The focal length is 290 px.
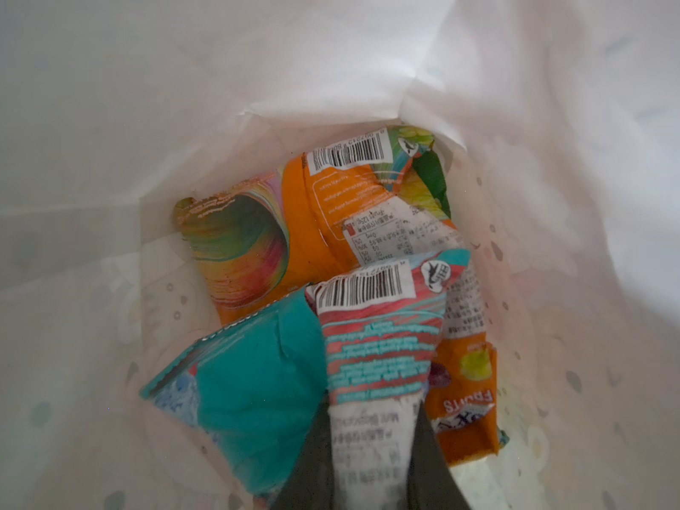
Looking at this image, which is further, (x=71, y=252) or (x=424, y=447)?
(x=71, y=252)

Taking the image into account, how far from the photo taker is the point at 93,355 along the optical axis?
4.13 inches

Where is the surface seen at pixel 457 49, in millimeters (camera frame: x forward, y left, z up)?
(60, -26, 43)

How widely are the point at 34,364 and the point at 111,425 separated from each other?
1.39 inches

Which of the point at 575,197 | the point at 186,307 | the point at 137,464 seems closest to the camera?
the point at 575,197

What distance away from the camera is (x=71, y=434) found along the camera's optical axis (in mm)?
97

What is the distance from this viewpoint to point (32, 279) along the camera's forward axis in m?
0.082

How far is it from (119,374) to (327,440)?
0.088 meters

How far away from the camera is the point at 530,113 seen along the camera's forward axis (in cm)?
5.5

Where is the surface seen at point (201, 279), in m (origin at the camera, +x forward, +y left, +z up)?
(0.156, 0.071, -0.012)

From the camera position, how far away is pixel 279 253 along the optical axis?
119mm

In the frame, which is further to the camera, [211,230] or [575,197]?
[211,230]

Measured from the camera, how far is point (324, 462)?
6.7 cm

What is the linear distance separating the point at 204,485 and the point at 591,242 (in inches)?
6.41

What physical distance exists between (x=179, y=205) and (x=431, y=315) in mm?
122

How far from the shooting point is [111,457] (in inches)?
4.19

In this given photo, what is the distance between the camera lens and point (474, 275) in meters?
0.109

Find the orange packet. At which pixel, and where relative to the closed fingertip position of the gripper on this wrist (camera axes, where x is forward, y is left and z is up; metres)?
[469, 434], offset (0.022, -0.047, -0.023)
